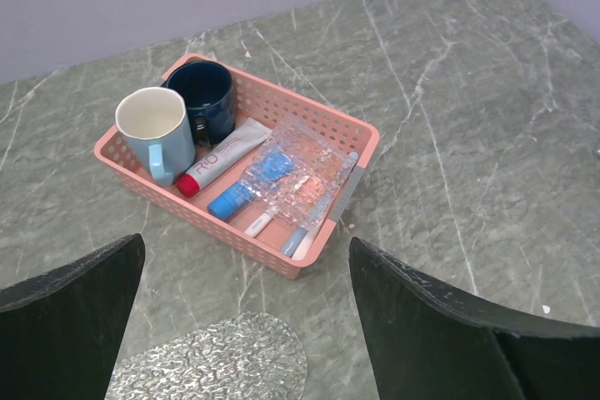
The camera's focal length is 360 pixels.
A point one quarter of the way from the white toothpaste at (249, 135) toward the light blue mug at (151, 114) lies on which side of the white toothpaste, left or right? left
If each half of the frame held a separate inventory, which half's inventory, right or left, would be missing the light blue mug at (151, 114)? right
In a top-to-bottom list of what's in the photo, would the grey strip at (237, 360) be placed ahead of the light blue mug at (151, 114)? no
